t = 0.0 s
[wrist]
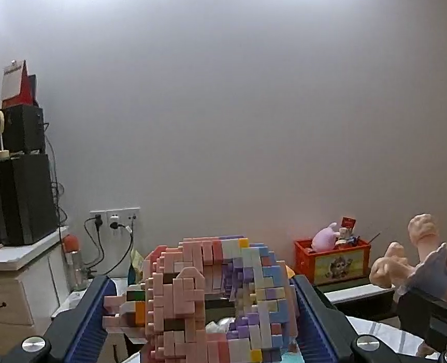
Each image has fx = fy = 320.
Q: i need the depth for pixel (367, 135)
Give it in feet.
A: 5.0
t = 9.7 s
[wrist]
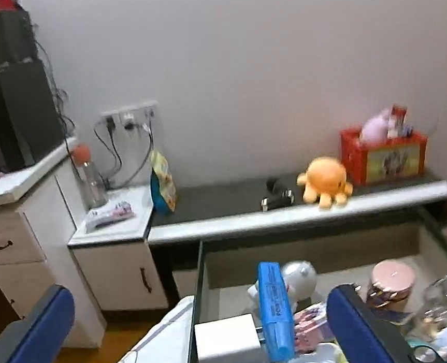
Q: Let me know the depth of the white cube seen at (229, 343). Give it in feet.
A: 0.7
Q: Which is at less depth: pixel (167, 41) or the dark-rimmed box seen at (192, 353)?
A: dark-rimmed box seen at (192, 353)
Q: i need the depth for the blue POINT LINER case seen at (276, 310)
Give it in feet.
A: 0.8
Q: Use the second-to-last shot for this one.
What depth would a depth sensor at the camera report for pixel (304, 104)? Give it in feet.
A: 4.8
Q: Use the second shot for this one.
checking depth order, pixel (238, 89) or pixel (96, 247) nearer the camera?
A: pixel (96, 247)
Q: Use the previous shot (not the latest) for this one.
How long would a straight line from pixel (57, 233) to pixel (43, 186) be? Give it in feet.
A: 0.7
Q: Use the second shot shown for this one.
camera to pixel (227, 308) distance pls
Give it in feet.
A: 1.1
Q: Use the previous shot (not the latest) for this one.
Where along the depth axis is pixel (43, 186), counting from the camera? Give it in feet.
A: 4.1
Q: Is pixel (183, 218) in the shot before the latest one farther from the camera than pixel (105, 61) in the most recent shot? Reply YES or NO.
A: YES.
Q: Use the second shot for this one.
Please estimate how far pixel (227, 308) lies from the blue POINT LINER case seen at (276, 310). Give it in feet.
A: 0.3
